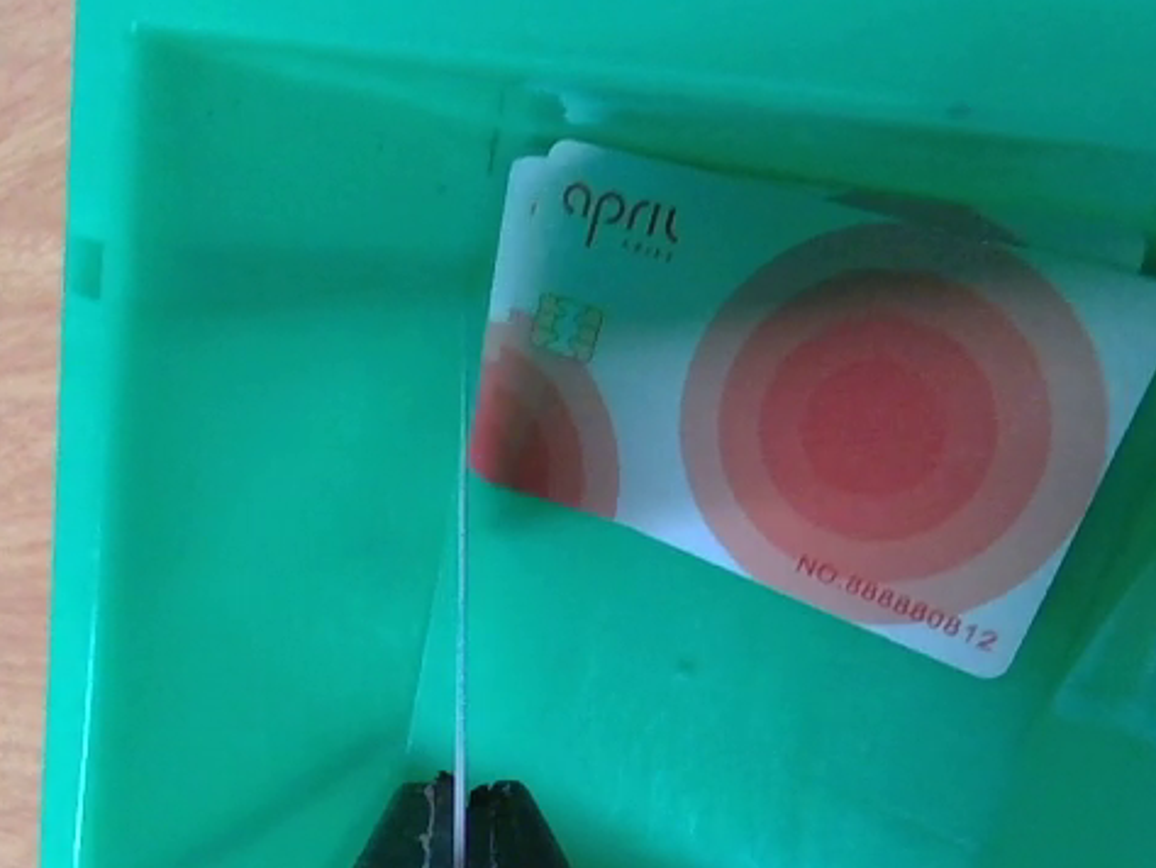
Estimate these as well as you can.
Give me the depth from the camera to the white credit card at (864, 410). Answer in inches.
5.1 inches
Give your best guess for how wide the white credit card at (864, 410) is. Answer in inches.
2.1 inches
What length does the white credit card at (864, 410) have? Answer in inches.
3.5 inches
